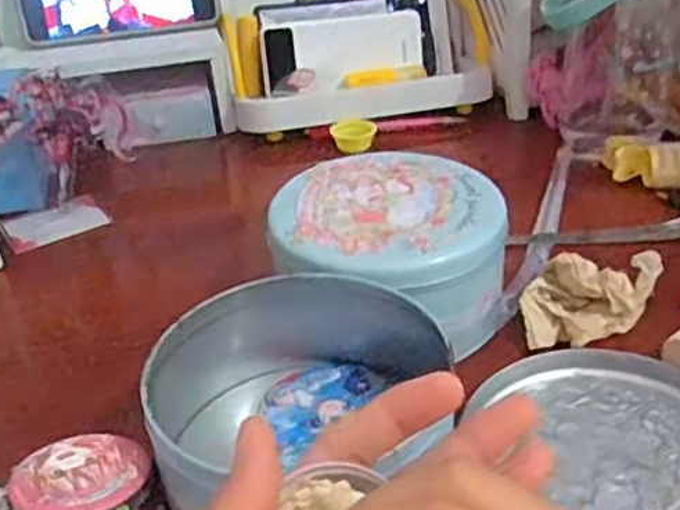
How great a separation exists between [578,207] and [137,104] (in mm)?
365

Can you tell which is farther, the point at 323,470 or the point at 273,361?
the point at 273,361

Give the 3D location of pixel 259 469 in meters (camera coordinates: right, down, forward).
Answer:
(-0.020, 0.052, 0.203)

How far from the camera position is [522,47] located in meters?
0.69

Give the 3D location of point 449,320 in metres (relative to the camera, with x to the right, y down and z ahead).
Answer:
(0.055, 0.033, 0.416)

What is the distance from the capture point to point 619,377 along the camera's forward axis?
1.393 feet

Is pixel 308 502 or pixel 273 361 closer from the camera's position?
pixel 308 502

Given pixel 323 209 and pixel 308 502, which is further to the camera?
pixel 323 209

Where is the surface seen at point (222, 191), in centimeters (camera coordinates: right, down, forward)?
(-10.5, -5.6, 73.2)

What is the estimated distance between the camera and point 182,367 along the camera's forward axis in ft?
1.30

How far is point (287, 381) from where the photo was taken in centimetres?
42.5

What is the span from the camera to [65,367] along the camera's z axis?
2.043 ft

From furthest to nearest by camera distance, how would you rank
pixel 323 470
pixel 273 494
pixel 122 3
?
pixel 122 3
pixel 323 470
pixel 273 494

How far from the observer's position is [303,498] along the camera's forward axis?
0.673 feet

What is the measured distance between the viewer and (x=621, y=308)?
452mm

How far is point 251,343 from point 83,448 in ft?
0.32

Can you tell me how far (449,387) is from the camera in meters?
0.23

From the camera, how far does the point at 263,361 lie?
0.42 meters

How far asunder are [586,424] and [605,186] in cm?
26.5

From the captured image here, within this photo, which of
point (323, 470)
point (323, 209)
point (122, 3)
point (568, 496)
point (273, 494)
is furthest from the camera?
point (122, 3)

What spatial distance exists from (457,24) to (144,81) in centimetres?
29.7

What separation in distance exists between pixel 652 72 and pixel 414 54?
215 mm
